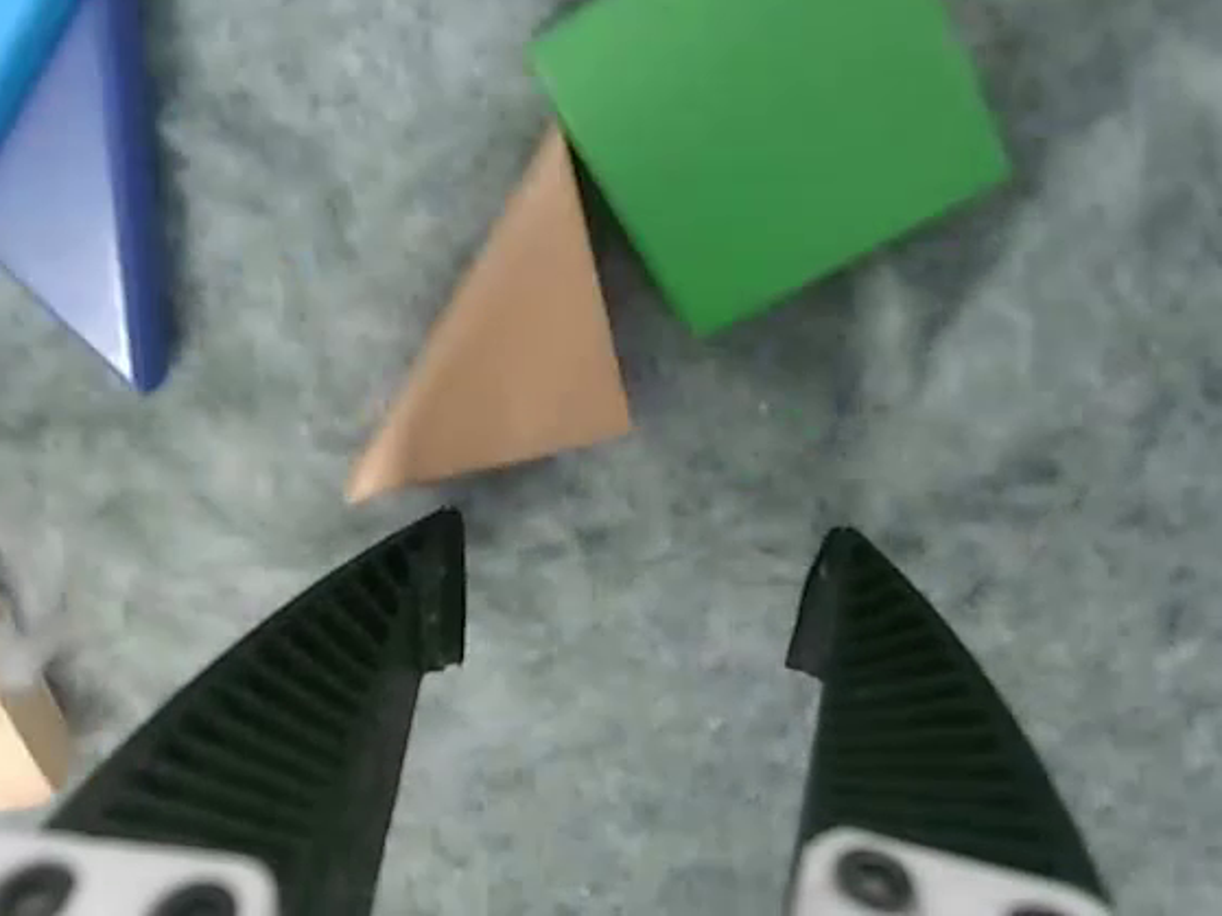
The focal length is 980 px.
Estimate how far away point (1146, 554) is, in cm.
12.5
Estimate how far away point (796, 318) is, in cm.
11.4
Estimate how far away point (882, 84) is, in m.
0.10
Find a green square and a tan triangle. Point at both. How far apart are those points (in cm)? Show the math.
Green square: pixel (774, 84), depth ≈ 9.7 cm
Tan triangle: pixel (499, 361), depth ≈ 11.1 cm
Offset across the image ≈ 3.8 cm
Depth offset = 11.1 − 9.7 = 1.4 cm
Distance = √(offset across the image² + depth offset²) = √(3.8² + 1.4²) = 4.0 cm
